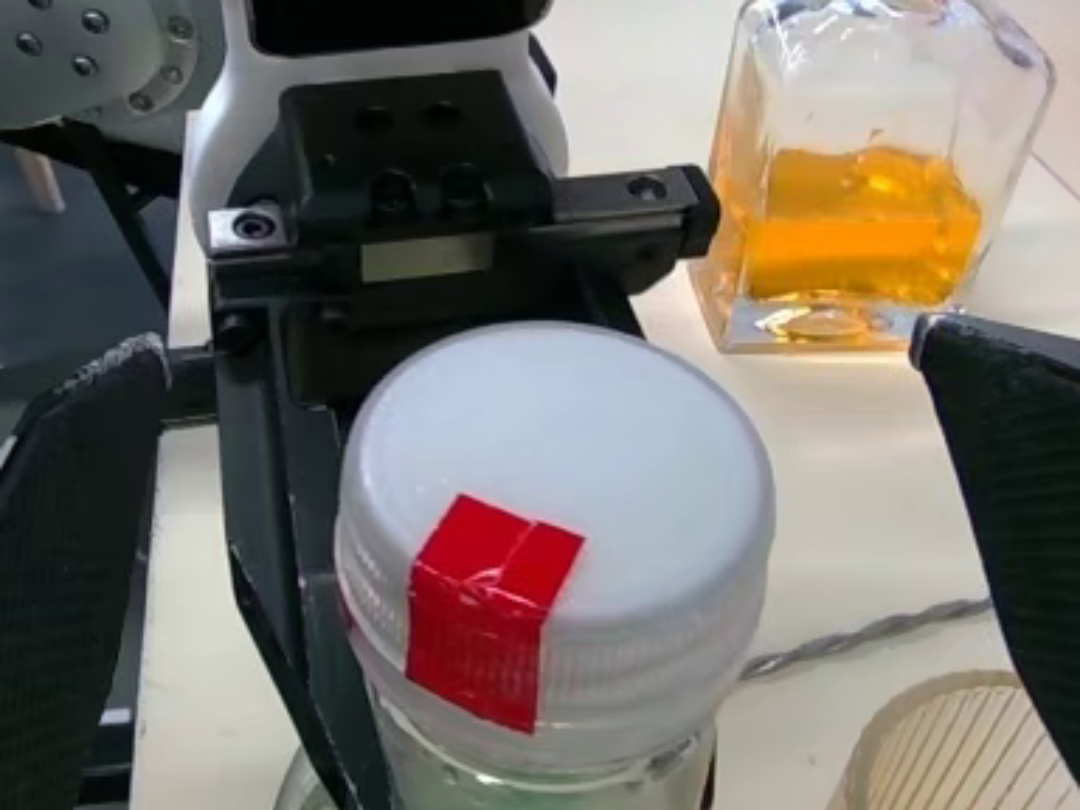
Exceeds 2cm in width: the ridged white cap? Yes
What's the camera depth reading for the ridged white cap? 8.1cm
